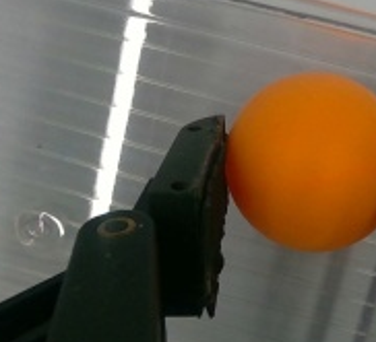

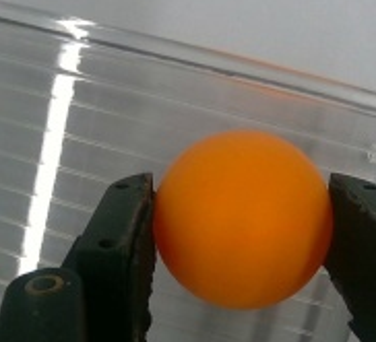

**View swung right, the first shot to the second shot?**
Yes.

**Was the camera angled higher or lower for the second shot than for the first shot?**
Higher.

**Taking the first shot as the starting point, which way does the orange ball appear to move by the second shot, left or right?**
Left.

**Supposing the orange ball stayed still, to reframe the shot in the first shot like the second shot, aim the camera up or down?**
Up.

